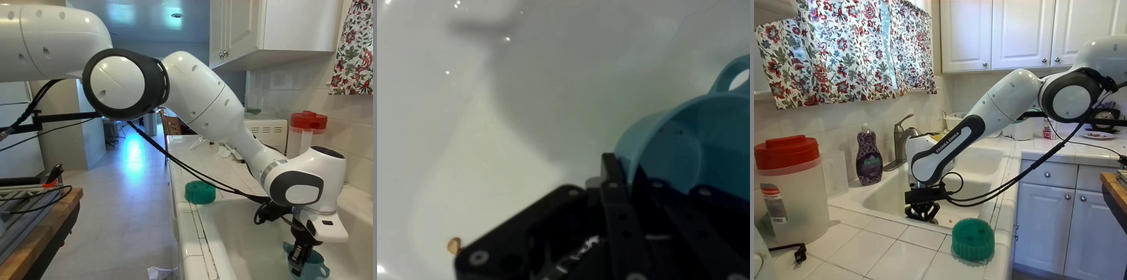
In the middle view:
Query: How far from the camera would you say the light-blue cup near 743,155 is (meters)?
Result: 0.177 metres
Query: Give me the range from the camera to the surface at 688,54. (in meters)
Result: 0.198 metres
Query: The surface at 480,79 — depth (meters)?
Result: 0.203 metres
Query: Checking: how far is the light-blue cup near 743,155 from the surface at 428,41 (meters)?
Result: 0.218 metres
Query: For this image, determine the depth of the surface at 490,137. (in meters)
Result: 0.216 metres
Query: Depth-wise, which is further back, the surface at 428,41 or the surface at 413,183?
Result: the surface at 413,183
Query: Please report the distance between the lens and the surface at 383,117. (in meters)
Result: 0.210 metres
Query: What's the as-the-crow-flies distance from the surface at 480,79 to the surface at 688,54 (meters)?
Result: 0.146 metres
